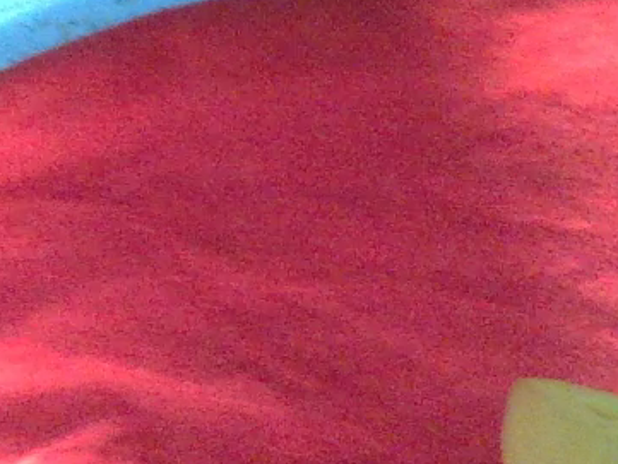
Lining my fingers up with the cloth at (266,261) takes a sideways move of 0.2 in right.
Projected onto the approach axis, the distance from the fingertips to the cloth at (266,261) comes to 2.1 in.
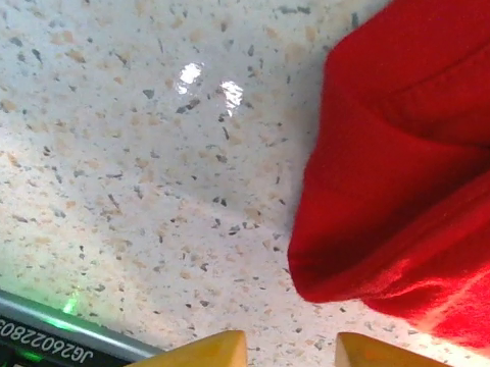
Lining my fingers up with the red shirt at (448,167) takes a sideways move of 1.4 in right.
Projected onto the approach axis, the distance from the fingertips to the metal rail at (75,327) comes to 1.9 in.
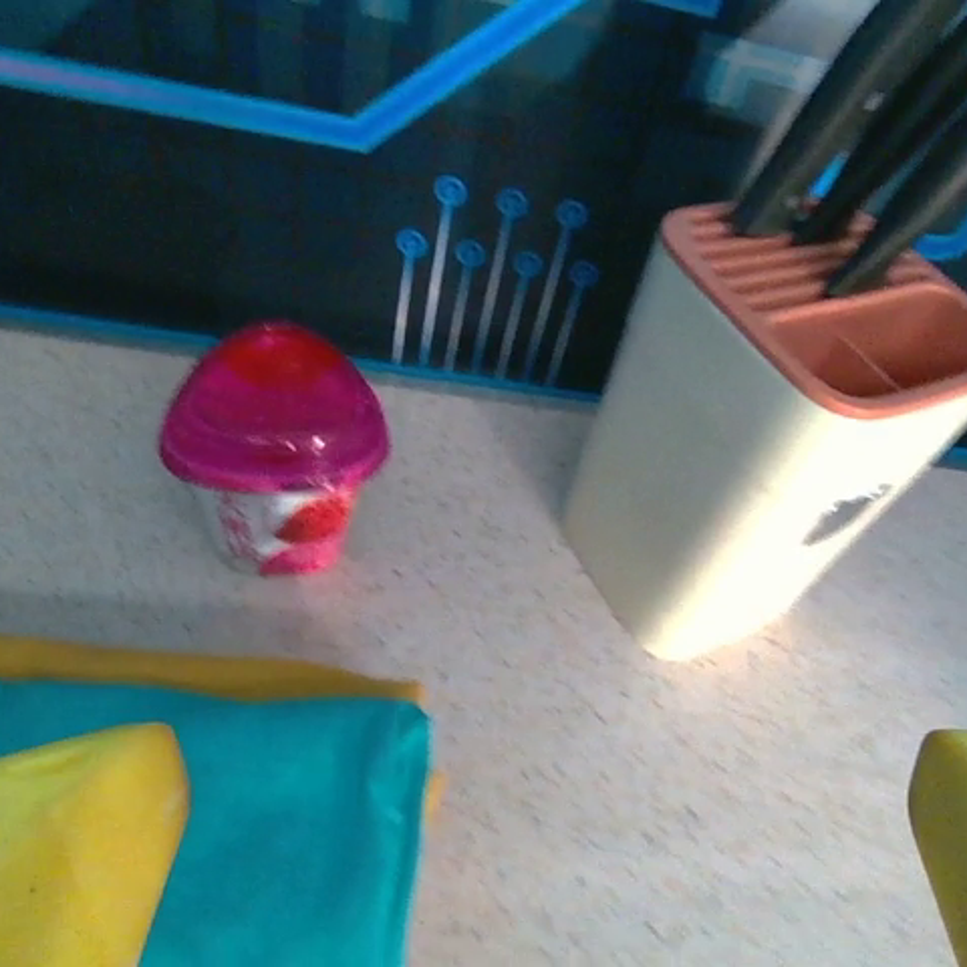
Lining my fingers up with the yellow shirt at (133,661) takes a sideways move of 6.7 in left.
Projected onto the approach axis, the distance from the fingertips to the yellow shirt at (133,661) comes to 7.2 in.
